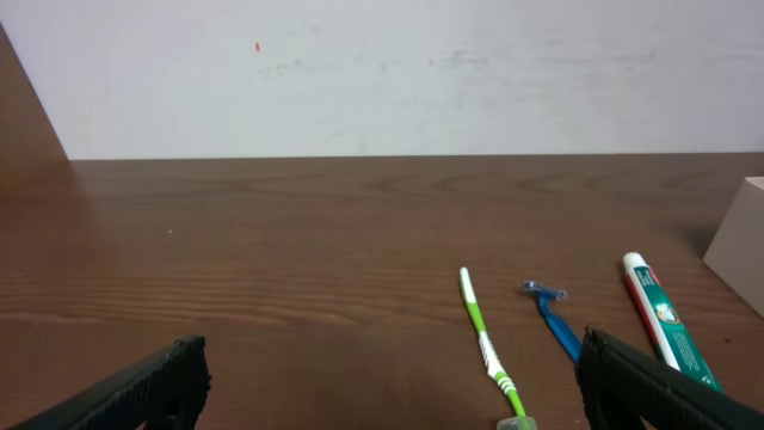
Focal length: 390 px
Q1. For alignment with the toothbrush at (497, 374), how should the TCP move sideways and vertically in the tool frame?
A1. Right 7.8cm, down 14.4cm

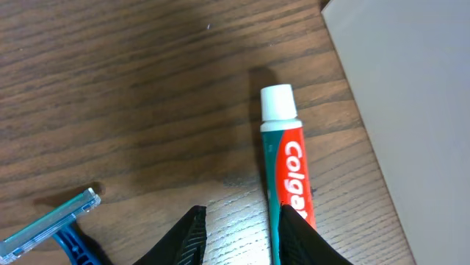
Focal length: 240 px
Q2. For alignment with the teal Colgate toothpaste tube at (281, 126), how should the TCP move sideways and vertically in the tool frame?
A2. Right 2.3cm, up 2.2cm

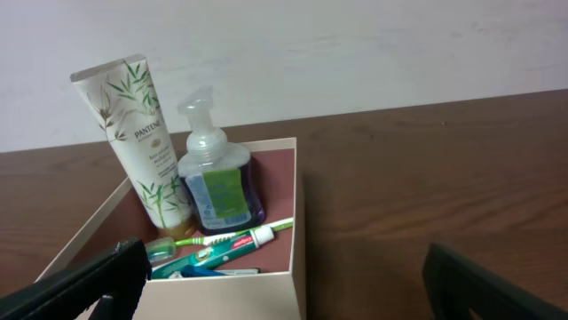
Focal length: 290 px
Q3. For alignment with the tube at (113, 84), how should the TCP move sideways and vertically in the tool frame?
A3. Left 15.6cm, up 2.4cm

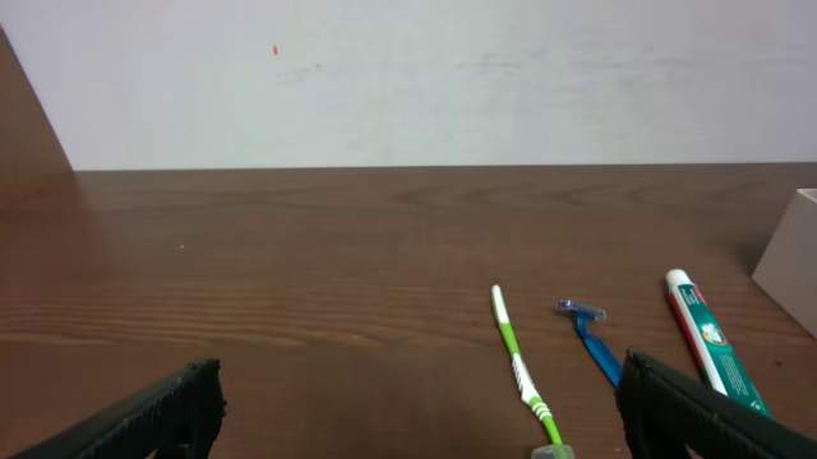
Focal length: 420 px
Q4. For alignment with the green label, how should the TCP move sideways and vertically in the tool frame?
A4. Right 21.3cm, down 13.6cm

